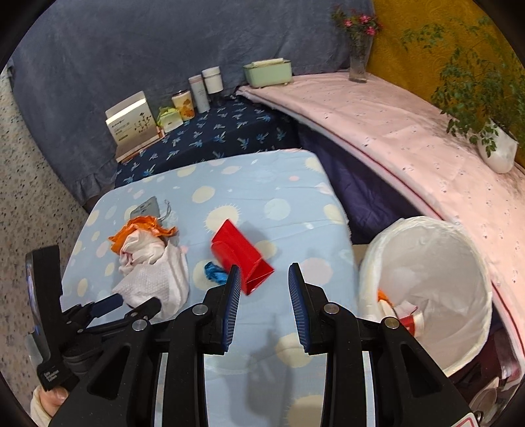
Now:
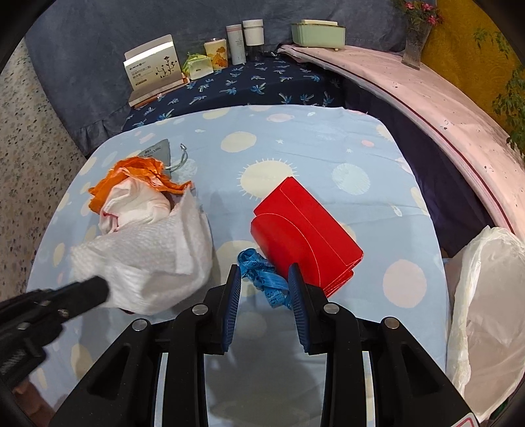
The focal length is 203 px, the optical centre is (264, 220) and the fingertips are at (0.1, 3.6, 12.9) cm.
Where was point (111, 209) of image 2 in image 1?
[127, 249]
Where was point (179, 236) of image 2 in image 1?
[170, 267]
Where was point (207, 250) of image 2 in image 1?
[186, 277]
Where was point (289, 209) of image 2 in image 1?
[227, 238]
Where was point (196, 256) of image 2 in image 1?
[180, 282]
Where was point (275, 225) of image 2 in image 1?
[221, 248]
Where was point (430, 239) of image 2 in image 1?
[337, 240]
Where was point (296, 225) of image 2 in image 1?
[232, 249]
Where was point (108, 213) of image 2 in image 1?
[125, 252]
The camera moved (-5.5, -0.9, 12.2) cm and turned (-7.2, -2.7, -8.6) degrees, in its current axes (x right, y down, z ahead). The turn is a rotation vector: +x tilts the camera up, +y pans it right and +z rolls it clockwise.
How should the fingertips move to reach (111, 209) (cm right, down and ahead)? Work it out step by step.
Same point in image 1: (127, 249)
Lens distortion: too large to triangulate
Depth by eye ≈ 16.0 cm
Right of the camera ≈ -15.2 cm
Down from the camera ≈ -1.2 cm
Offset = (right, down, depth) - fingertips = (-15.2, -1.2, 16.0) - (0.1, 3.6, 12.9) = (-15.3, -4.8, 3.1) cm
Would closing now pinch that exact spot? no
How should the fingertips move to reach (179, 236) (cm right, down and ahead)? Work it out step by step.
Same point in image 1: (170, 267)
Lens distortion: too large to triangulate
Depth by eye ≈ 14.2 cm
Right of the camera ≈ -6.3 cm
Down from the camera ≈ 1.2 cm
Offset = (right, down, depth) - fingertips = (-6.3, 1.2, 14.2) - (0.1, 3.6, 12.9) = (-6.4, -2.4, 1.3) cm
Would closing now pinch that exact spot? no
